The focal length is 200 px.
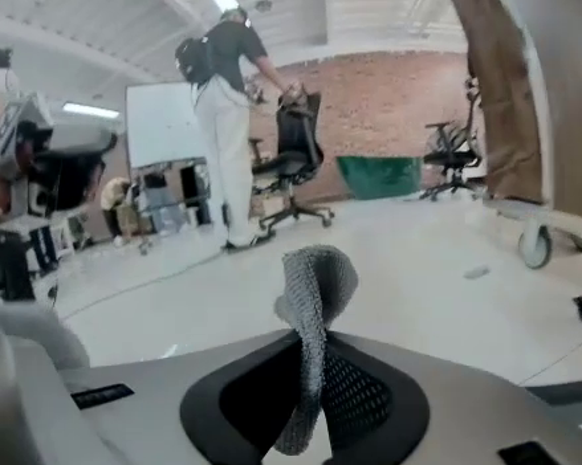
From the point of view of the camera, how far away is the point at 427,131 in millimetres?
3076

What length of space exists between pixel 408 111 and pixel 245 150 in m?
3.583

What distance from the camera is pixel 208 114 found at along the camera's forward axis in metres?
1.185

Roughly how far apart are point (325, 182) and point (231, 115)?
268.6 centimetres

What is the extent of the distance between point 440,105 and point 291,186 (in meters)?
3.788

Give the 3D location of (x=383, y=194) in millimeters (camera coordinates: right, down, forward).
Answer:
(1421, -593, 2838)

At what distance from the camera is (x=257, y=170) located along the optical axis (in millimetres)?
1464

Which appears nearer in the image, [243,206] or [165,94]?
[243,206]

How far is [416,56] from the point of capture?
2724mm

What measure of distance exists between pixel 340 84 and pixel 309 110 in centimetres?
270.0

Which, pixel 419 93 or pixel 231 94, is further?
pixel 419 93

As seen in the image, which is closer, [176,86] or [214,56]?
[214,56]

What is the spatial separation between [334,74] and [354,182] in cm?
230.7

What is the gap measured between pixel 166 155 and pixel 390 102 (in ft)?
12.504

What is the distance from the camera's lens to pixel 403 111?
3.090m

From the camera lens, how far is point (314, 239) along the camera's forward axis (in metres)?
1.325

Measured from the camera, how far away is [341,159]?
2.889 m

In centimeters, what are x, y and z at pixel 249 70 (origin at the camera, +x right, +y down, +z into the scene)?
(-87.1, -312.5, 324.2)

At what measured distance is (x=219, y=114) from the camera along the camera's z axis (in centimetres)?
116.5

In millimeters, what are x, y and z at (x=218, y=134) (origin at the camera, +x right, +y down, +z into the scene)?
(-482, -628, 1194)

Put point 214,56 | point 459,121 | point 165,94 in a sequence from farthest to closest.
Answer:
1. point 459,121
2. point 165,94
3. point 214,56

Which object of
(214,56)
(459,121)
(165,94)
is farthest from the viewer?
(459,121)

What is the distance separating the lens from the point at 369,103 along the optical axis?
319.1 centimetres
